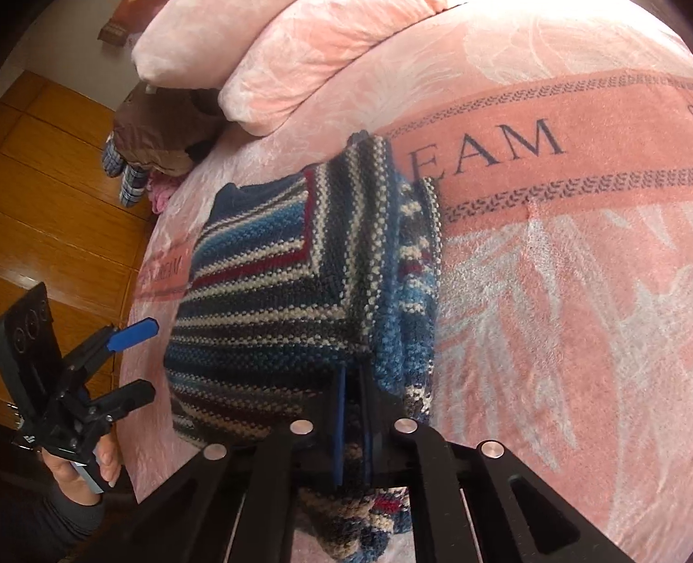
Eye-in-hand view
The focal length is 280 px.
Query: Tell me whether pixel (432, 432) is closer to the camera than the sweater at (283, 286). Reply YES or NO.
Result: YES
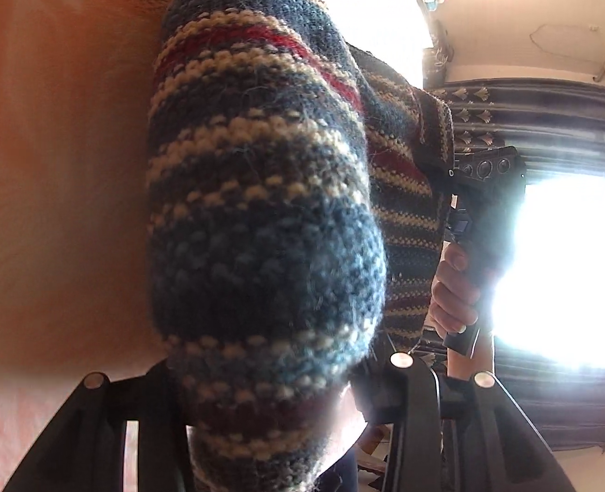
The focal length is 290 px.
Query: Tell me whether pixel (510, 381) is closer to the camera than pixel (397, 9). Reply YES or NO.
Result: NO
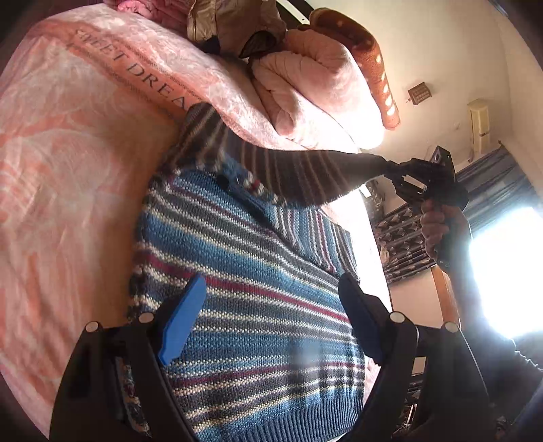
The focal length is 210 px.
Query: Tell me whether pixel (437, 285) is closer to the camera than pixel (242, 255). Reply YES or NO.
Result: NO
